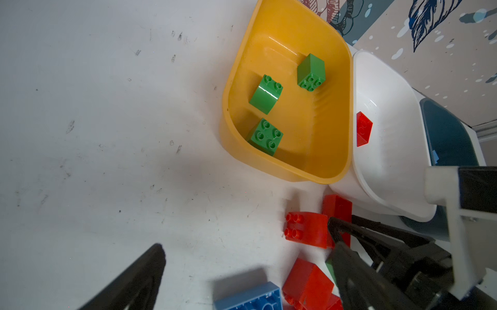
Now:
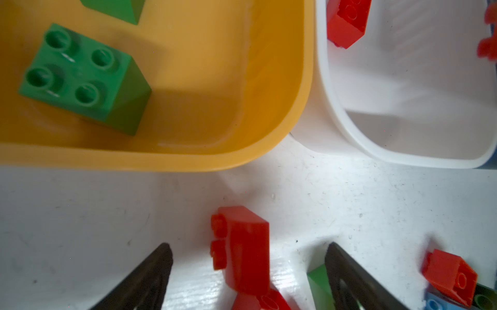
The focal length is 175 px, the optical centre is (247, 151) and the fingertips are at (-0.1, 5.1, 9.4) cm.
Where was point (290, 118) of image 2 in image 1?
[342, 174]
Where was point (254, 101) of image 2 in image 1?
[314, 162]
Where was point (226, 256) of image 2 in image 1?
[303, 232]
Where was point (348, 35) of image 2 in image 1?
[359, 141]
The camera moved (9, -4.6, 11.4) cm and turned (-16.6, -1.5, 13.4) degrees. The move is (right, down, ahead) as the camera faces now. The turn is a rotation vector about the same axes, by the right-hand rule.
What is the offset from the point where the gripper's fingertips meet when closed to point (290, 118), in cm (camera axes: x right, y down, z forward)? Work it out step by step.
In image 1: (342, 174)
Lens distortion: small
Corrected for the turn = (342, 174) rotated by (16.6, 1.5, -13.4) degrees = (347, 99)
Shift in x = 347 − 290 = 57 px
Pixels from centre = 347 − 247 = 100 px
Depth = (focal length × move right − pixels from centre × move ahead) / shift = (175 × 9 − 100 × 11.4) / 57 = (1575 − 1140) / 57 = 435 / 57 = 7.6 cm
Right of the camera ≈ 1.9 cm
Down from the camera ≈ -1.3 cm
Offset = (right, down, depth) − fingertips = (1.9, -1.3, 7.6) − (-0.1, 5.1, 9.4) = (2.0, -6.4, -1.8) cm
Between the fingers? no
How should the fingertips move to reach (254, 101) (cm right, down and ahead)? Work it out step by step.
In image 1: (314, 162)
Lens distortion: small
Corrected for the turn = (314, 162) rotated by (16.6, 1.5, -13.4) degrees = (317, 93)
Shift in x = 317 − 254 = 63 px
Pixels from centre = 317 − 247 = 70 px
Depth = (focal length × move right − pixels from centre × move ahead) / shift = (175 × 9 − 70 × 11.4) / 63 = (1575 − 798) / 63 = 777 / 63 = 12.3 cm
Right of the camera ≈ 0.5 cm
Down from the camera ≈ -3.3 cm
Offset = (right, down, depth) − fingertips = (0.5, -3.3, 12.3) − (-0.1, 5.1, 9.4) = (0.6, -8.4, 2.9) cm
Between the fingers? no
